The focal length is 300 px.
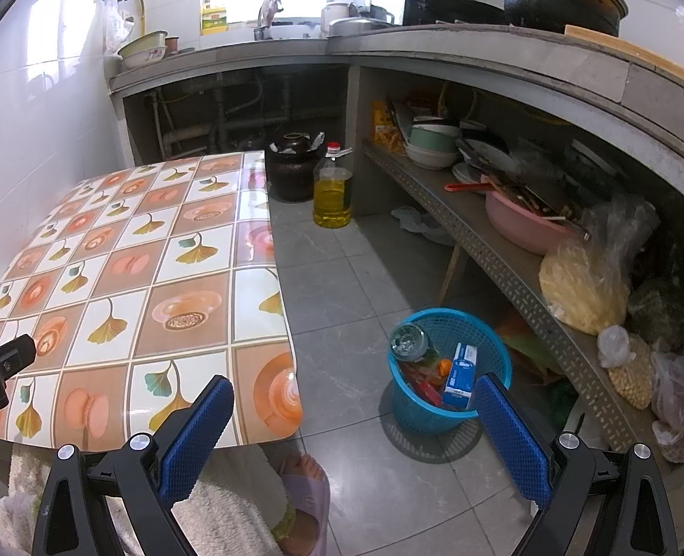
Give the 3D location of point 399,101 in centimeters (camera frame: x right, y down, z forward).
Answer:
(20.7, -66.9, 97.7)

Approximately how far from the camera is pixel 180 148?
144.2cm

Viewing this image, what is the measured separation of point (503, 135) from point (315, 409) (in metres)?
1.130

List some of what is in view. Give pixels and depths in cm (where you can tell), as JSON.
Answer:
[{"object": "clear bottle", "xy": [409, 342]}, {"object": "blue basket", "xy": [445, 322], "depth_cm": 63.3}, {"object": "blue carton", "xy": [462, 376], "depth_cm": 49.1}, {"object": "tiled floor", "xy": [343, 288], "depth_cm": 96.7}]

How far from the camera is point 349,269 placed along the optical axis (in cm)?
103.3

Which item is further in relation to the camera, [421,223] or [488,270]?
[421,223]

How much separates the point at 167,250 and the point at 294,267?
2.328 feet

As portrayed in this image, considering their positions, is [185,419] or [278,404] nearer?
[185,419]

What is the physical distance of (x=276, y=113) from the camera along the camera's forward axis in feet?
4.447

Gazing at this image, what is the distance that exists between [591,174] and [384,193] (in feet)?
2.800

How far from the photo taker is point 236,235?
1.141ft

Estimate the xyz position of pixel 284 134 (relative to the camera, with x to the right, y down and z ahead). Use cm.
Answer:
(-27.4, -68.0, 129.6)

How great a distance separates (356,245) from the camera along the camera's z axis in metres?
1.139

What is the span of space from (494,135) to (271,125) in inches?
42.07

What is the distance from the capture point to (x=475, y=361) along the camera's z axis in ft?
1.803

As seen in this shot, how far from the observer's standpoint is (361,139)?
1061 mm

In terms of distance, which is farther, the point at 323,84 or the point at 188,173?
the point at 323,84

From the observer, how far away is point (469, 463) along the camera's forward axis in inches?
21.68
